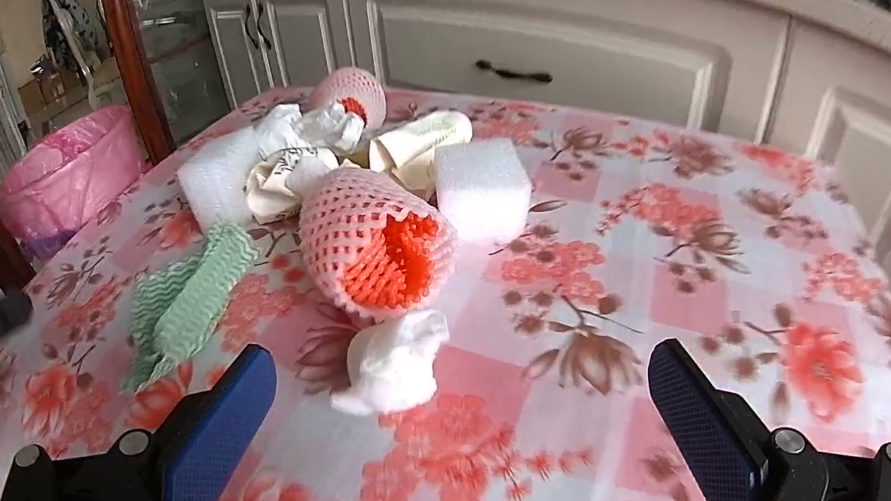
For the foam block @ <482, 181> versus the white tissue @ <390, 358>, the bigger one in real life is the foam block.
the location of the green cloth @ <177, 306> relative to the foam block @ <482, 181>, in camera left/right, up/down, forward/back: 19 cm left, 8 cm down and 7 cm back
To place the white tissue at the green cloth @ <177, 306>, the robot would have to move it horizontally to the left in the image.
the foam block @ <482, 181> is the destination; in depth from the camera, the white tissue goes farther
